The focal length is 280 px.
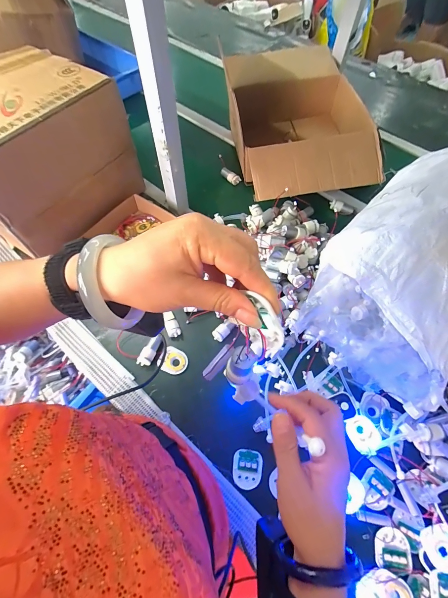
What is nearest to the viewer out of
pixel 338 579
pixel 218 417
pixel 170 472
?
pixel 338 579

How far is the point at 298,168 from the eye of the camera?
2.340 ft

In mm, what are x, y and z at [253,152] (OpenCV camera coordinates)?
(77, -378, 721)

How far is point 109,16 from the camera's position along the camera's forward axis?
1471 millimetres

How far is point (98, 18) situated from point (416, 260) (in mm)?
2003

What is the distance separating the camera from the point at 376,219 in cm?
50.8

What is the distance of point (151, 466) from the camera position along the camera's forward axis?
0.968 ft

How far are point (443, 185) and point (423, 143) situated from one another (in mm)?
692

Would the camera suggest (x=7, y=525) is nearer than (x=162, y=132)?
Yes

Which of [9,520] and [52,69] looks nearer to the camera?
[9,520]

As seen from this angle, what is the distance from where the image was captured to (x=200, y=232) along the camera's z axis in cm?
17.6

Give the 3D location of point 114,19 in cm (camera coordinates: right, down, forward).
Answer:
(-57.2, -146.4, 146.6)

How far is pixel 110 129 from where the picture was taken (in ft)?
1.95

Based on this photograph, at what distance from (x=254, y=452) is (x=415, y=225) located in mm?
475

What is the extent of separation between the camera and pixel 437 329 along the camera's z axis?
43.6cm

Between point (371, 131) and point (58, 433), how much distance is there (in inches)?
33.28

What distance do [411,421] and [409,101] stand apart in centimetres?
125.1

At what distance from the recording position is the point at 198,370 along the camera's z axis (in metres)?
0.57

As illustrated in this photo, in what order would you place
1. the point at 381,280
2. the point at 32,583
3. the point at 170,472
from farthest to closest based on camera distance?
the point at 381,280
the point at 170,472
the point at 32,583

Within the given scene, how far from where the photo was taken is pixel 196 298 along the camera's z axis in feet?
0.62

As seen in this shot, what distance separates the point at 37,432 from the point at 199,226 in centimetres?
18.6

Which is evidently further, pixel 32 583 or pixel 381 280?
pixel 381 280

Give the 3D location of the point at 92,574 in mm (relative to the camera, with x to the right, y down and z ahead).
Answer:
(-82, 171, 174)
